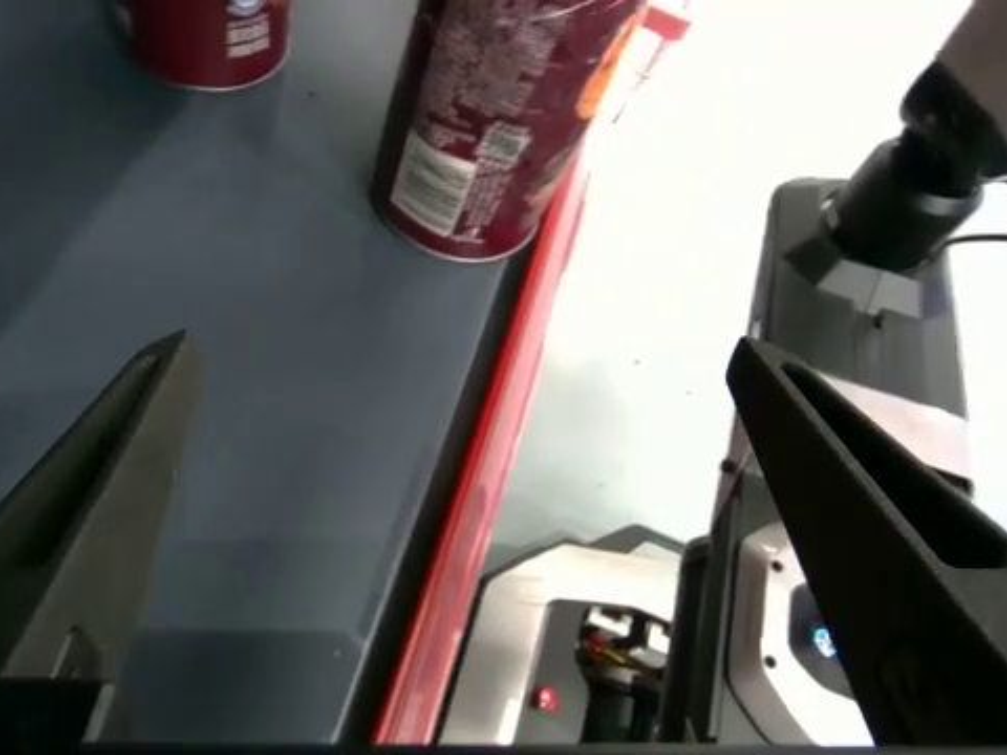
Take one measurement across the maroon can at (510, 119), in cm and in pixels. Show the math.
True size ≈ 6.0 cm
Endpoints: (398, 84), (580, 141)
Size in the image = √((580 − 398)² + (141 − 84)²) = 191 px
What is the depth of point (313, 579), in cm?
18.6
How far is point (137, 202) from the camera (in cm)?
23.2
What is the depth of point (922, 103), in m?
0.438
